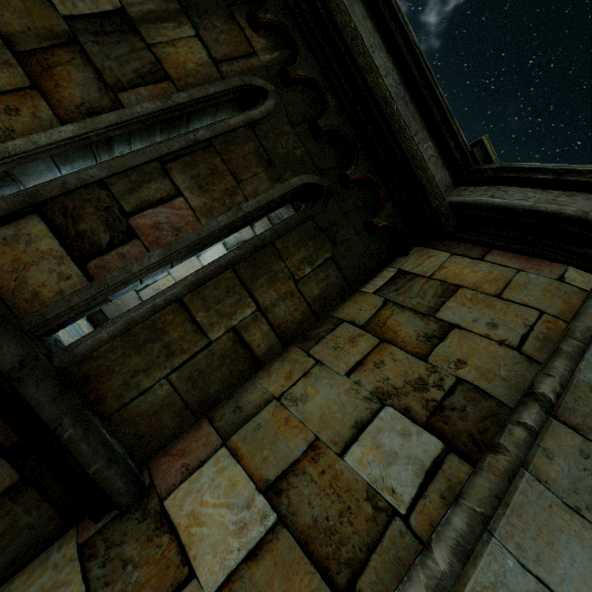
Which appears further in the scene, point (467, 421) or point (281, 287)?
point (281, 287)

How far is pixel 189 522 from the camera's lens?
5.31 ft

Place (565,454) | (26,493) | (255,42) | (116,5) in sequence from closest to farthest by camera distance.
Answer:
(565,454), (26,493), (116,5), (255,42)

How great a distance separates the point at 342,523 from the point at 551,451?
998 millimetres

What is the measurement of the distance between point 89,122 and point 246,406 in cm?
224

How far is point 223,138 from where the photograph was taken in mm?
2463

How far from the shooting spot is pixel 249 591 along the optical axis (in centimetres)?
134

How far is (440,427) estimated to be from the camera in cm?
169

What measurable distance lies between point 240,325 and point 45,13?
2519 millimetres

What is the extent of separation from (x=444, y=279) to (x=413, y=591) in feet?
7.26

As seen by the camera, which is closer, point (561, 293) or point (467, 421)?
point (467, 421)

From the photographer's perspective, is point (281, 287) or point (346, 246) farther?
point (346, 246)

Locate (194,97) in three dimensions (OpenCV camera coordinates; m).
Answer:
(-0.81, -1.58, 2.36)

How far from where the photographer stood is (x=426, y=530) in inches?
54.5

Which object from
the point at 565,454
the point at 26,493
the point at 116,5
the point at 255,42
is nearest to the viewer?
the point at 565,454

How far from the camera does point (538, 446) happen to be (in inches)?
51.2

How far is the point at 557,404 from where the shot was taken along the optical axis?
1.41 meters

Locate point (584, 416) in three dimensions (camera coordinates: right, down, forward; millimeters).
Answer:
(1328, 556, 1364)

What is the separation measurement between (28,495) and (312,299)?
2.21 meters

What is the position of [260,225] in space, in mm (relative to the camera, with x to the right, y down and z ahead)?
(-764, -1517, 6348)

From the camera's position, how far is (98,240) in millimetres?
2002

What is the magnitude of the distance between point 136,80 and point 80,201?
1043 mm

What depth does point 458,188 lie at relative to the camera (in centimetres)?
352
